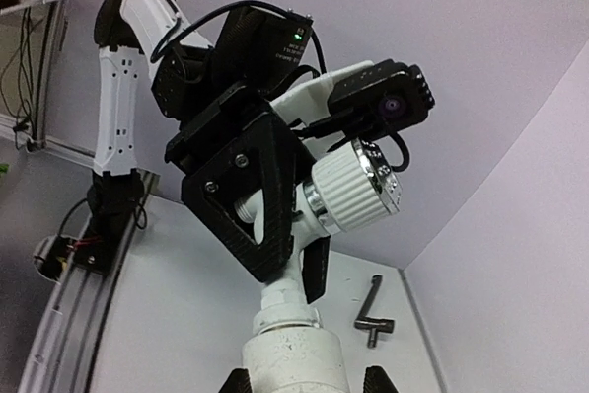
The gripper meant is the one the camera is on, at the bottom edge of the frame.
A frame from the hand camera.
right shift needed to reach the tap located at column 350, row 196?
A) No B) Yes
B
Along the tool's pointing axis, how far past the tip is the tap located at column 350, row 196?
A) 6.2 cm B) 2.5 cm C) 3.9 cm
A
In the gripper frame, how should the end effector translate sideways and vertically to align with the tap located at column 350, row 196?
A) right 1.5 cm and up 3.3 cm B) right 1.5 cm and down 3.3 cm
A
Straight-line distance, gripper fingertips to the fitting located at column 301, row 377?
0.8 cm
